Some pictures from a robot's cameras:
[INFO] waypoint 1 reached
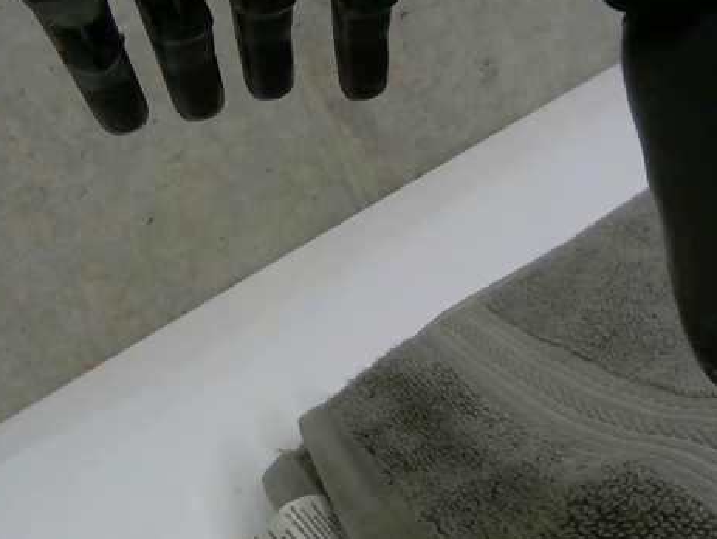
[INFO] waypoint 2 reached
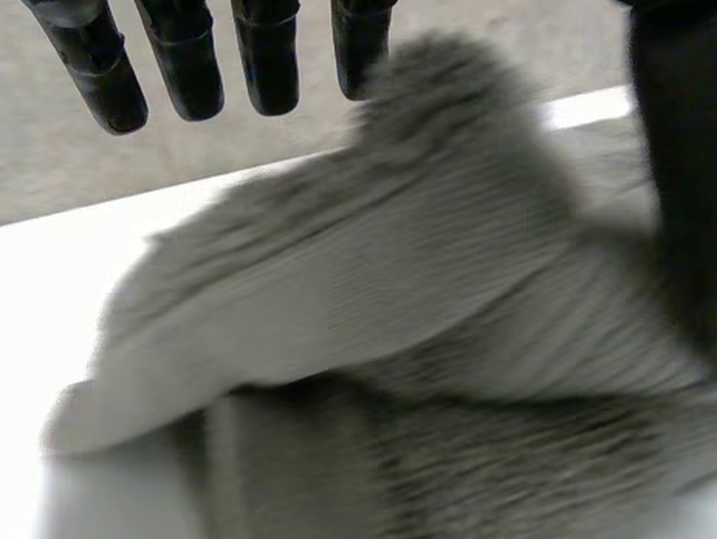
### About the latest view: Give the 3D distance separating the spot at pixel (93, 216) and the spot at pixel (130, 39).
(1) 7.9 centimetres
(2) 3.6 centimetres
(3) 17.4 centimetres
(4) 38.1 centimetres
3

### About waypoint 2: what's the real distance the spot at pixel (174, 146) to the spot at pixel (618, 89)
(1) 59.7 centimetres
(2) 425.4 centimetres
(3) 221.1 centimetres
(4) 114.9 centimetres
1

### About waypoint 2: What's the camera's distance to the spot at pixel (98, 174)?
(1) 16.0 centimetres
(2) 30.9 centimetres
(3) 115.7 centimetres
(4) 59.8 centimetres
4

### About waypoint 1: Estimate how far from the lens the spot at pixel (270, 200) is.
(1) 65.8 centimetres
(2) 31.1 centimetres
1

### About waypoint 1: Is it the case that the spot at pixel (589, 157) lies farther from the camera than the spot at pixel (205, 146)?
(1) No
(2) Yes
1

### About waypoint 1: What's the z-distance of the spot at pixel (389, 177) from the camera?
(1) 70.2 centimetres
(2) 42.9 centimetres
1

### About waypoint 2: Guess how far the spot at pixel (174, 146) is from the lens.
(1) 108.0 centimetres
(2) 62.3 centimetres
2

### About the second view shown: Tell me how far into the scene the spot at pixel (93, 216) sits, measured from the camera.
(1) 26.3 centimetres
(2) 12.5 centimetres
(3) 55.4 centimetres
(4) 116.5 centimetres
3

